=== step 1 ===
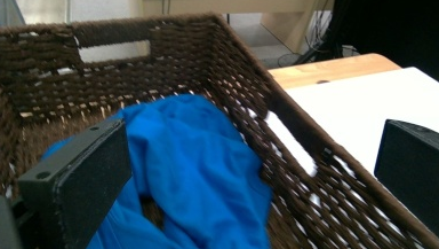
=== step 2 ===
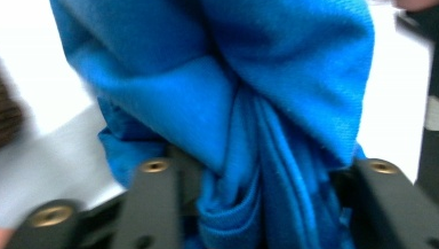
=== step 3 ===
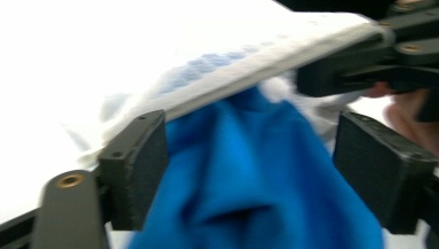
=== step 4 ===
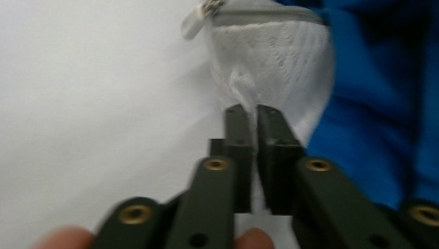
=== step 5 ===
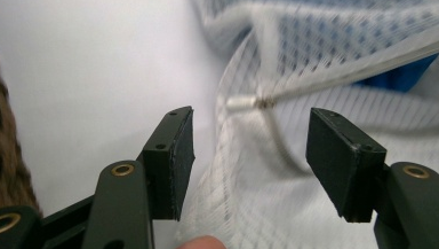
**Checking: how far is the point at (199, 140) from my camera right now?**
Approx. 5.5 in

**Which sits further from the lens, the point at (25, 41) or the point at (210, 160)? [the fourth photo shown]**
The point at (25, 41)

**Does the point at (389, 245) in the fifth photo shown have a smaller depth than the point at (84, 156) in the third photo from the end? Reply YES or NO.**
YES

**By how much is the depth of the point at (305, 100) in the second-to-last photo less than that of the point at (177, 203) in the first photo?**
4.3 in

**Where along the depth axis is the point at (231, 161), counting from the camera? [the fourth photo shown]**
Approx. 2.9 in

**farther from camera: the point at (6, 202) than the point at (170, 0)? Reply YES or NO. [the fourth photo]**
NO

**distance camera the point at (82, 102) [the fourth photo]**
Approx. 4.8 in

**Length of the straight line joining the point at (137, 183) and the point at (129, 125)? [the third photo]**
Approx. 0.9 in

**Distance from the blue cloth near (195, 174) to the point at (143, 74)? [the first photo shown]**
Approx. 6.4 in

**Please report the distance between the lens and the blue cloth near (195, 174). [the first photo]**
Approx. 10.6 in

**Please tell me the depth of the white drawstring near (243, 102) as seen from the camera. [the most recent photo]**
Approx. 6.3 in

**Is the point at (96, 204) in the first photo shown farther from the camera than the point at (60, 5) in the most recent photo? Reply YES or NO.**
NO

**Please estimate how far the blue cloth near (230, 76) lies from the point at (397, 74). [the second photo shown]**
Approx. 7.7 in

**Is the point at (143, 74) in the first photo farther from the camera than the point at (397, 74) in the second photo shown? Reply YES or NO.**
YES

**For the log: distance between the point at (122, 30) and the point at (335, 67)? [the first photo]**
Approx. 17.6 in

